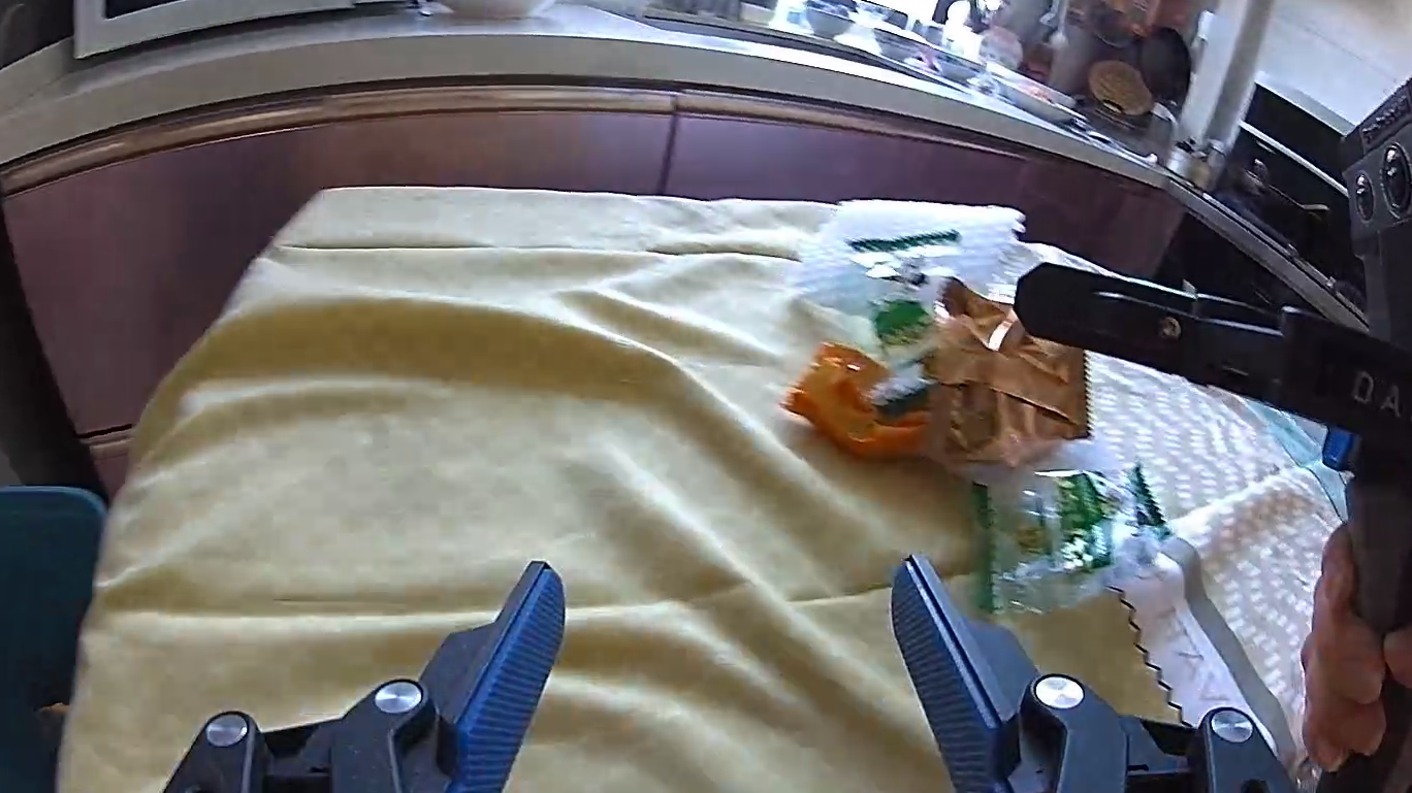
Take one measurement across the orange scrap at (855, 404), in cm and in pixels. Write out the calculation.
True span ≈ 5.9 cm
Opposite edges: (807, 367), (921, 455)
Span in pixels = √((921 - 807)² + (455 - 367)²) = 144 px
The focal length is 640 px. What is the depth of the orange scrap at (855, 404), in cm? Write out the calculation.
Depth = focal length × true span / span in pixels = 640 × 5.9 / 144 = 26.2 cm
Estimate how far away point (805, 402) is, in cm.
25.6
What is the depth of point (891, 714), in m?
0.162
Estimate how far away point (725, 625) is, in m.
0.178
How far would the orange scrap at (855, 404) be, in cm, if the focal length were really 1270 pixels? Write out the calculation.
Depth = focal length × true span / span in pixels = 1270 × 5.9 / 144 = 52.0 cm
